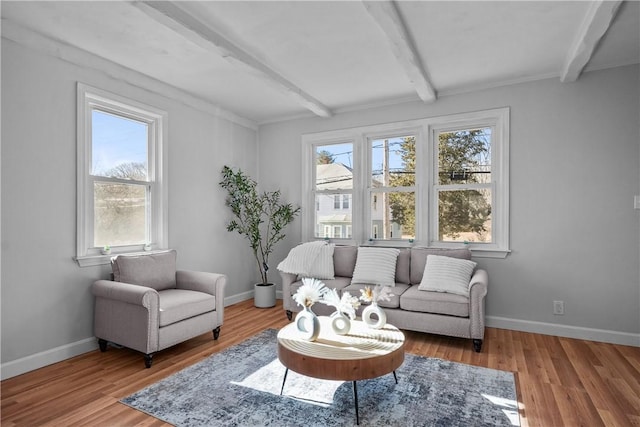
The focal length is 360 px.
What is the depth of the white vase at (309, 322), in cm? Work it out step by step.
Endpoints: (297, 314), (318, 335)
Physical size ≈ 20.6 cm
Size in the image = √((318 - 297)² + (335 - 314)²) = 30 px
Distance = focal length · physical size / size in the image = 360 · 20.6 / 30 = 247.2 cm
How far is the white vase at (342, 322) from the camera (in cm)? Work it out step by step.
Endpoints: (340, 312), (340, 335)
Physical size ≈ 15.9 cm
Size in the image = 335 - 312 = 23 px
Distance = focal length · physical size / size in the image = 360 · 15.9 / 23 = 248.9 cm
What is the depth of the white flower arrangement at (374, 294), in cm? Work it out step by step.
Endpoints: (359, 298), (393, 294)
Physical size ≈ 24.6 cm
Size in the image = √((393 - 359)² + (298 - 294)²) = 34 px
Distance = focal length · physical size / size in the image = 360 · 24.6 / 34 = 260.5 cm
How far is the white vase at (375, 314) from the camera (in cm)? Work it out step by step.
Endpoints: (374, 302), (374, 328)
Physical size ≈ 18.7 cm
Size in the image = 328 - 302 = 26 px
Distance = focal length · physical size / size in the image = 360 · 18.7 / 26 = 258.9 cm
